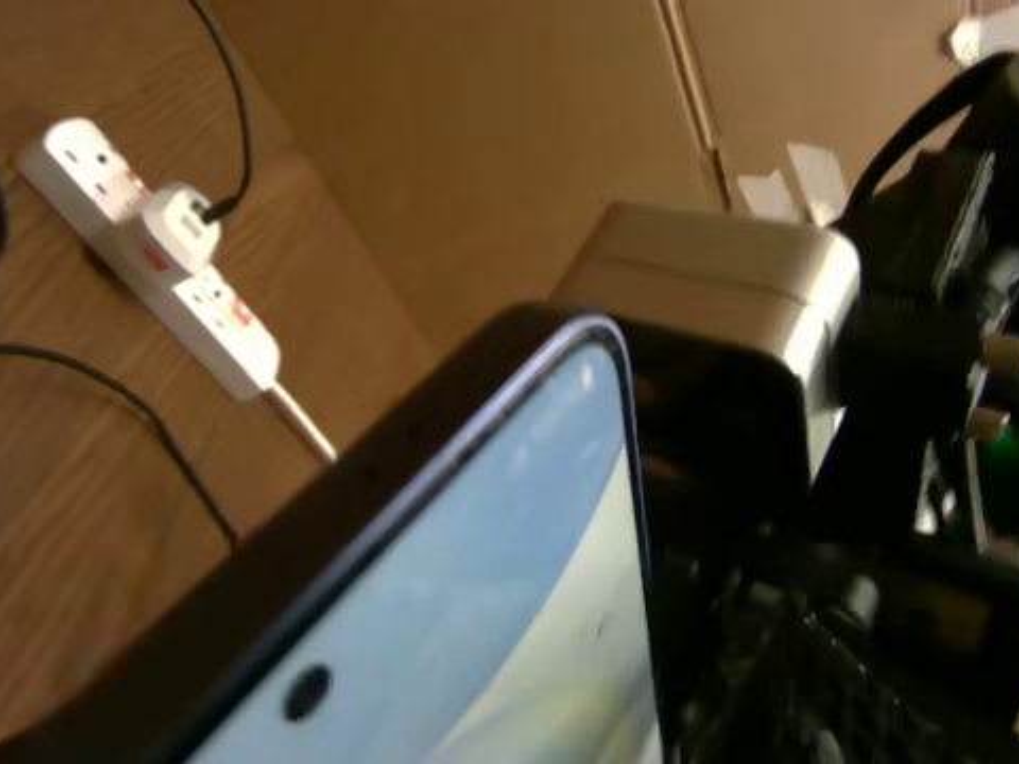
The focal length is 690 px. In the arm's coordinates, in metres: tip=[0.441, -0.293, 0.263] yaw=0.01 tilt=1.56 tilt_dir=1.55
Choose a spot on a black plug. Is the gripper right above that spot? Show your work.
Black plug: pixel (221, 209)
Spot straight below the gripper: left of the picture
Offset right in the picture: about -0.057 m (measured parallel to the ground, though from here the point appears right of the landing spot)
Offset up in the picture: about 0.373 m
Picture right, in the arm's axes = (cos(yaw), sin(yaw)) = (cos(0.01), sin(0.01)) = (1.000, 0.010)
Picture up, in the arm's axes = (-sin(yaw), cos(yaw)) = (-0.010, 1.000)
Move = offset right * picture right + offset up * picture up = -0.057 * (1.000, 0.010) + 0.373 * (-0.010, 1.000) = (-0.061, 0.372) m
New position = tip + move = (0.441, -0.293) + (-0.061, 0.372) = (0.380, 0.079) m
Distance to move = sqrt((-0.061)^2 + 0.372^2) = 0.377 m
Lined up (within 0.02 m)? 0.377 >= 0.02, so no
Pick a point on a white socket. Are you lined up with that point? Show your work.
White socket: pixel (156, 253)
Spot straight below the gripper: left of the picture
Offset right in the picture: about -0.054 m (measured parallel to the ground, though from here the point appears right of the landing spot)
Offset up in the picture: about 0.327 m
Picture right, in the arm's axes = (cos(yaw), sin(yaw)) = (cos(0.01), sin(0.01)) = (1.000, 0.010)
Picture up, in the arm's axes = (-sin(yaw), cos(yaw)) = (-0.010, 1.000)
Move = offset right * picture right + offset up * picture up = -0.054 * (1.000, 0.010) + 0.327 * (-0.010, 1.000) = (-0.057, 0.326) m
New position = tip + move = (0.441, -0.293) + (-0.057, 0.326) = (0.384, 0.033) m
Distance to move = sqrt((-0.057)^2 + 0.326^2) = 0.331 m
Lined up (within 0.02 m)? 0.331 >= 0.02, so no
